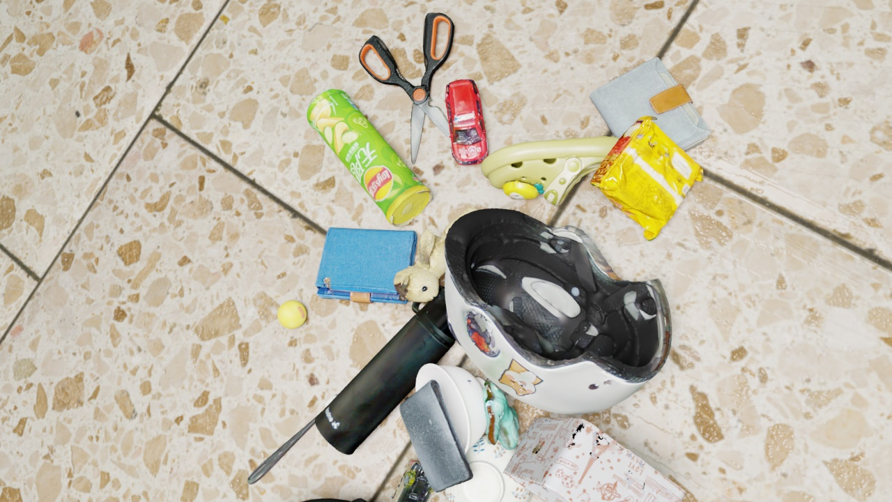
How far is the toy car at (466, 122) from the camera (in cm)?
88.0
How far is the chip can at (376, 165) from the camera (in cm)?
90.2
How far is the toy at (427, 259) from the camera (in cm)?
83.4
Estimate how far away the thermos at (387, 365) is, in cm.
84.4
